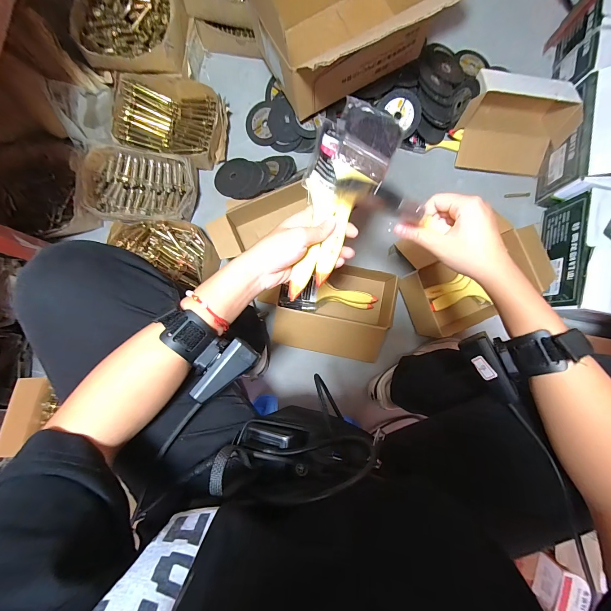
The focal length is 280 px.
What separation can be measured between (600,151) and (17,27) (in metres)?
1.10

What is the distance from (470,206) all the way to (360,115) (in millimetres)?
144

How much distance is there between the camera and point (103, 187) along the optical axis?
627mm

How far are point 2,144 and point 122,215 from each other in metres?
0.27

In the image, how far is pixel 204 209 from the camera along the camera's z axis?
67.4 cm

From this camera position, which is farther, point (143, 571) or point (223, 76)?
point (223, 76)

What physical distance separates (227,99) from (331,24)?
0.28 meters

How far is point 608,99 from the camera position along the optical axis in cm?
55.4

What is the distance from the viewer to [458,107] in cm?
64.1

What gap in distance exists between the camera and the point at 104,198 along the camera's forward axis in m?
0.62

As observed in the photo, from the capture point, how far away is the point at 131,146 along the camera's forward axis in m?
0.63

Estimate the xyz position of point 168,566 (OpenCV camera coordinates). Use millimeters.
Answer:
(-67, 128, 138)

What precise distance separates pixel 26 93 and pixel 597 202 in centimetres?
113.2

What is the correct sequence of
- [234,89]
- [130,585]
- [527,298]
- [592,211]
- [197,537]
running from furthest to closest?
[234,89] > [592,211] > [527,298] > [197,537] > [130,585]

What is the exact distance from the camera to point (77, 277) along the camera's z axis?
0.813 ft

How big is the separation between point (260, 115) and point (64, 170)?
1.535 ft

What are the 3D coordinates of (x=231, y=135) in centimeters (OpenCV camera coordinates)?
(-17.8, -41.0, 68.2)

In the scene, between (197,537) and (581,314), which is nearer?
(197,537)

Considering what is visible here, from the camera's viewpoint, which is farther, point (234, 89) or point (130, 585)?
point (234, 89)

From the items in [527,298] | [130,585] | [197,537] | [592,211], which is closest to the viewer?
[130,585]

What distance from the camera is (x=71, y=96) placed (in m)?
0.58

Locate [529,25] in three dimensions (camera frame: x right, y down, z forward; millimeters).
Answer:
(548, -684, 693)

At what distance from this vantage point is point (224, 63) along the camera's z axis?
689mm
